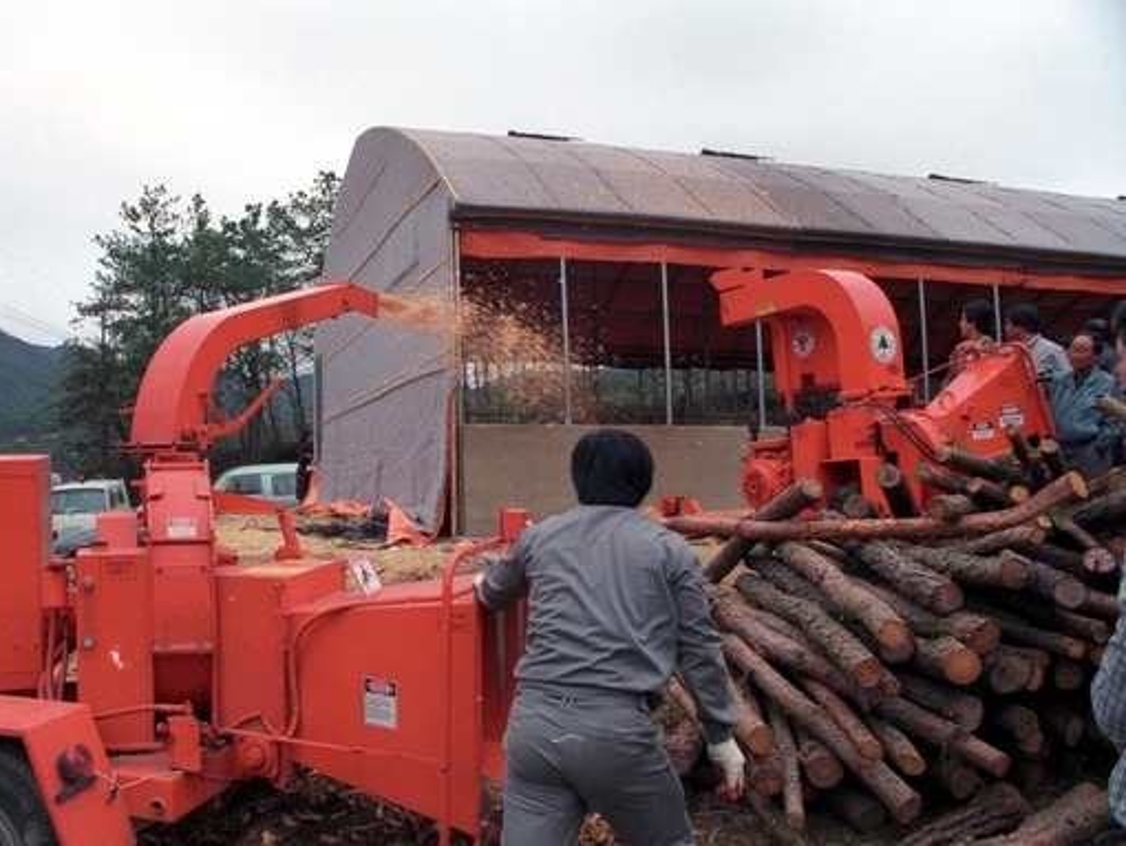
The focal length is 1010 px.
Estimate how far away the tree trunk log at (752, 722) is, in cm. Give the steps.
Opposite edges: (732, 678), (768, 755)
Physical size ≈ 37.0 cm
Apparent size = √((768 - 732)² + (755 - 678)²) = 85 px
Depth = focal length × physical size / apparent size = 1010 × 37.0 / 85 = 439.6 cm
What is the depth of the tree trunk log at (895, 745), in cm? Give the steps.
Opposite edges: (867, 715), (921, 775)
Physical size ≈ 35.6 cm
Apparent size = √((921 - 867)² + (775 - 715)²) = 81 px
Depth = focal length × physical size / apparent size = 1010 × 35.6 / 81 = 443.9 cm
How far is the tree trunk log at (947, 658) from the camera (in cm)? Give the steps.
Opposite edges: (914, 642), (981, 673)
Physical size ≈ 32.8 cm
Apparent size = √((981 - 914)² + (673 - 642)²) = 74 px
Depth = focal length × physical size / apparent size = 1010 × 32.8 / 74 = 447.7 cm
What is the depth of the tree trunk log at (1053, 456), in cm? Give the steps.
Opposite edges: (1044, 439), (1060, 476)
Physical size ≈ 21.6 cm
Apparent size = √((1060 - 1044)² + (476 - 439)²) = 40 px
Depth = focal length × physical size / apparent size = 1010 × 21.6 / 40 = 545.4 cm
